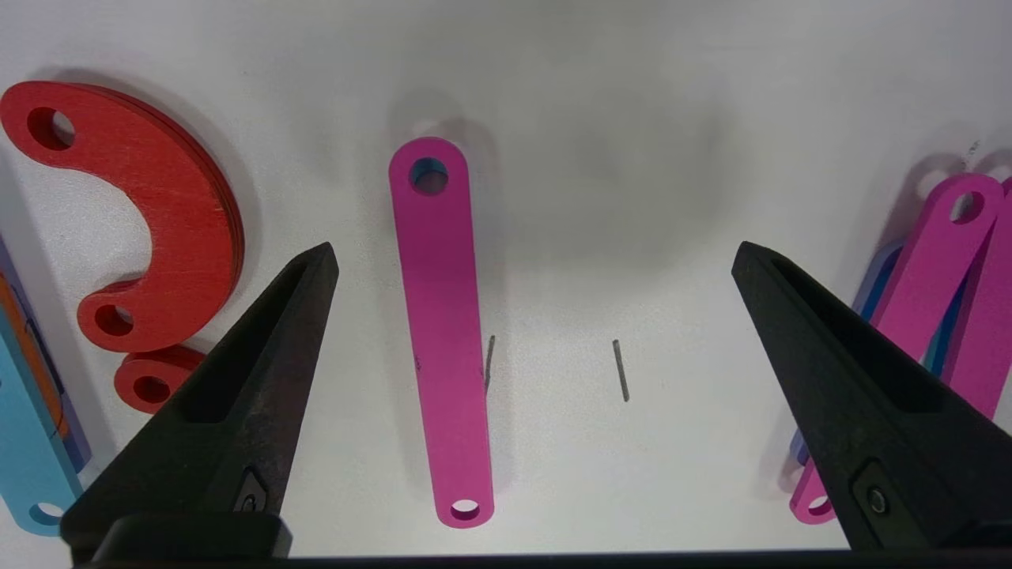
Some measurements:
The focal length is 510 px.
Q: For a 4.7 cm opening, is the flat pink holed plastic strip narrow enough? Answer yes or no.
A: Yes.
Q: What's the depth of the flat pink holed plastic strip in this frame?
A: 14.5 cm.
